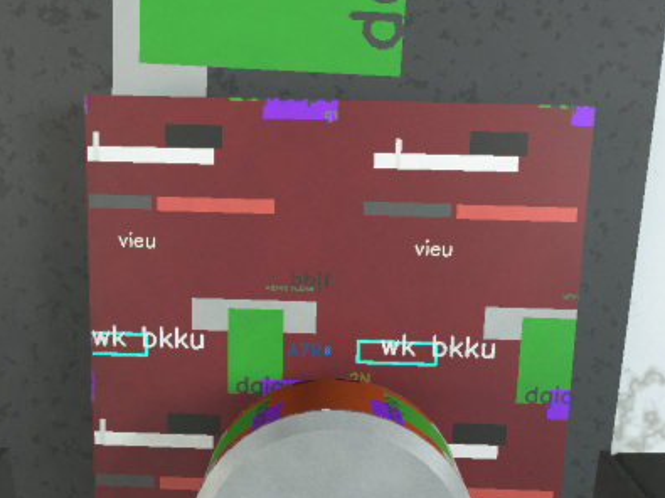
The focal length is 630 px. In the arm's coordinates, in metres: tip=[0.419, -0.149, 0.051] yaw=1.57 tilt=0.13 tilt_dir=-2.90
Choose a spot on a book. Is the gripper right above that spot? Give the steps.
Book: at (322, 286)
Where the gripper would land: (314, 329)
Gap right in the picture: about 0.003 m
Gap up in the picture: about 0.014 m
Picture right, in the arm's axes = (cos(yaw), sin(yaw)) = (cos(1.57), sin(1.57)) = (0.001, 1.000)
Picture up, in the arm's axes = (-sin(yaw), cos(yaw)) = (-1.000, 0.001)
Move = gap right * picture right + gap up * picture up = 0.003 * (0.001, 1.000) + 0.014 * (-1.000, 0.001) = (-0.014, 0.003) m
Goal = tip + move = (0.419, -0.149) + (-0.014, 0.003) = (0.405, -0.146) m
Distance to move = sqrt((-0.014)^2 + 0.003^2) = 0.014 m
Lined up (within 0.02 m)? 0.014 < 0.02, so yes
